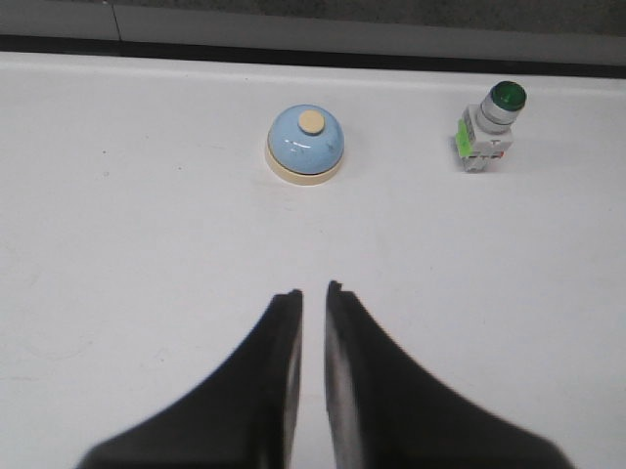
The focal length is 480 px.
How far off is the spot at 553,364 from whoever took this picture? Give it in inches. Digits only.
13.3
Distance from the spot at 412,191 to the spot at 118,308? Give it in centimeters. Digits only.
23.5
